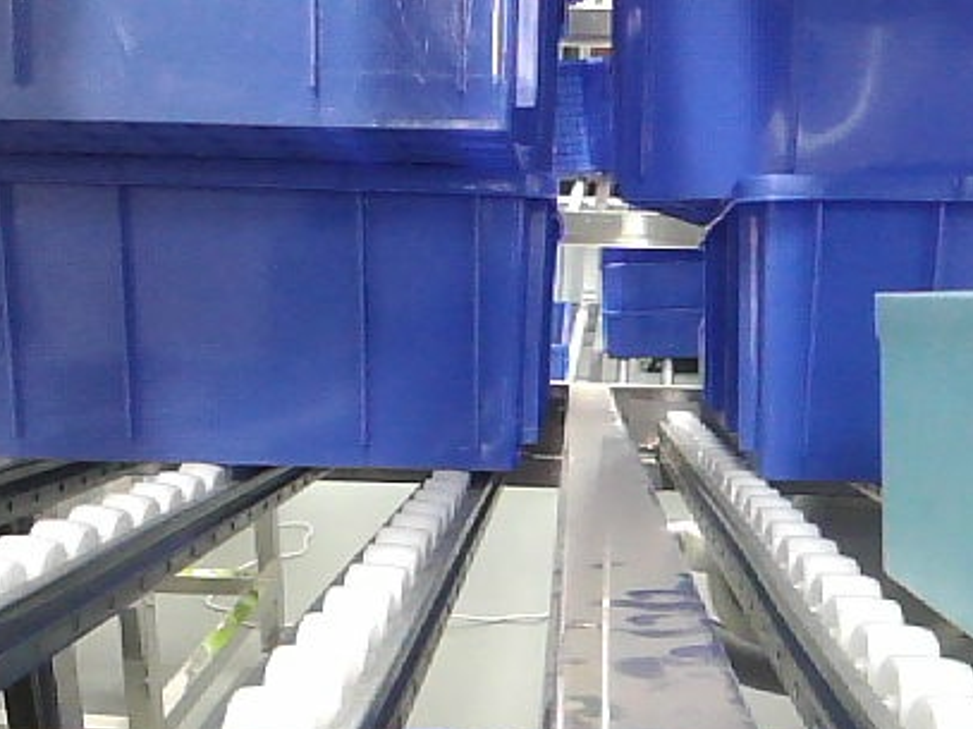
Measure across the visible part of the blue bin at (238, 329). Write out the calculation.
Physical size: about 17.1 cm
Edges: (235, 462), (243, 164)
Size in pixels = sqrt((243 - 235)^2 + (462 - 164)^2) = 298 px
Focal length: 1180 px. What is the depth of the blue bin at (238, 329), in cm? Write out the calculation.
Depth = focal length * physical size / size in pixels = 1180 * 17.1 / 298 = 67.7 cm
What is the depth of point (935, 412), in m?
0.417
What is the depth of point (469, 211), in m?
0.659
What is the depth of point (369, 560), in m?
0.505
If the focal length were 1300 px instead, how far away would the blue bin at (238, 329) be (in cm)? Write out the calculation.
Depth = focal length * physical size / size in pixels = 1300 * 17.1 / 298 = 74.6 cm
